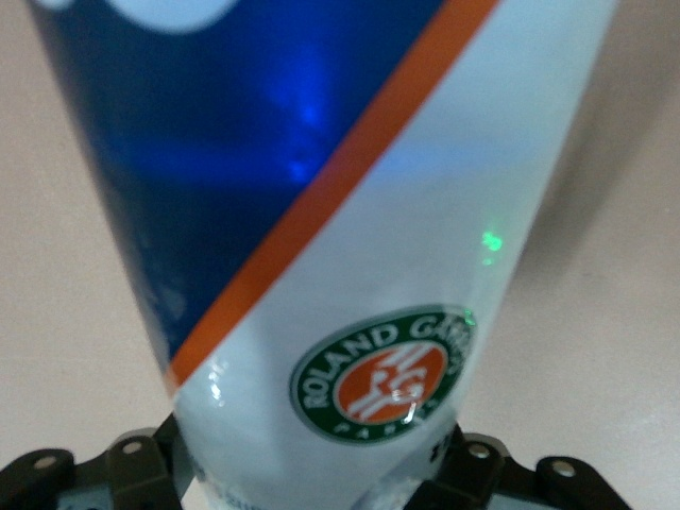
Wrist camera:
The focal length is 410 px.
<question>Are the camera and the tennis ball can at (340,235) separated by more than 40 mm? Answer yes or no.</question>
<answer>Yes</answer>
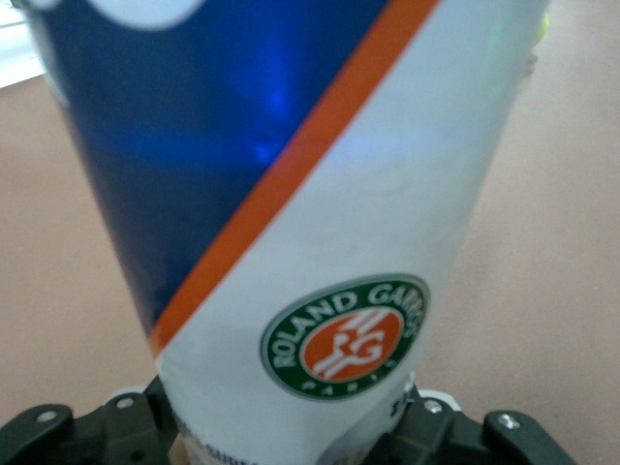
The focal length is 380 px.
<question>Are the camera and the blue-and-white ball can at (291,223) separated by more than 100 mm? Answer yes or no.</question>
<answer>No</answer>
